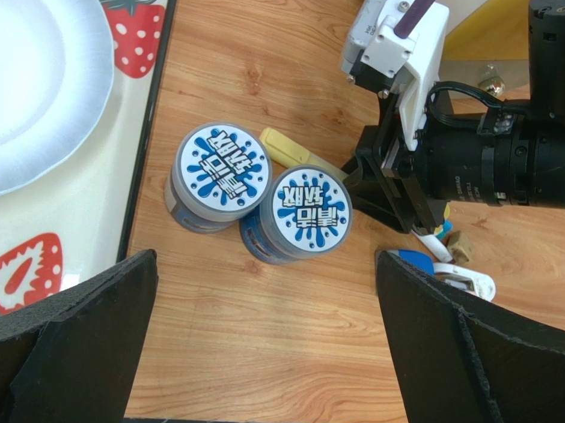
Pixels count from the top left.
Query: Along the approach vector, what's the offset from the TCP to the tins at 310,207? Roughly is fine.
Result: 9 centimetres
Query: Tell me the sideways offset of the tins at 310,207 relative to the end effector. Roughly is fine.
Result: 3 centimetres right
